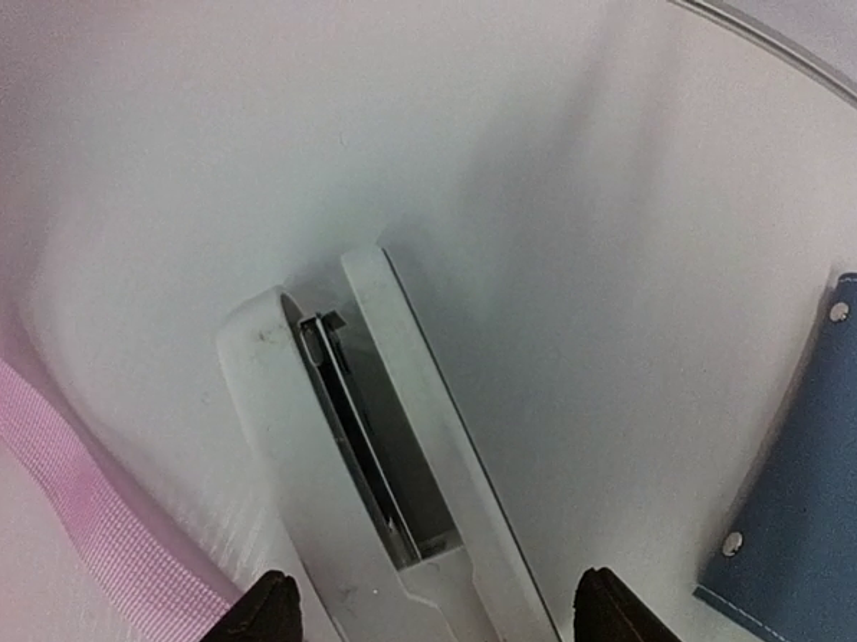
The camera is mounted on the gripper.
From the viewpoint of someone standing in front of the camera but facing away from the lens, on which side, left or right, does the pink webbing strap at pixel column 94, row 489 sit relative to the blue fabric pouch at pixel column 834, row 474?
=> left
To nudge the pink webbing strap at pixel column 94, row 489 with the gripper, which way should the gripper head, left or right, from the camera's view?
=> left
Picture this frame reflected across its vertical center line. On which side of the white stapler at pixel column 387, row 489, left or right, does the blue fabric pouch at pixel column 834, row 474 land?
=> left
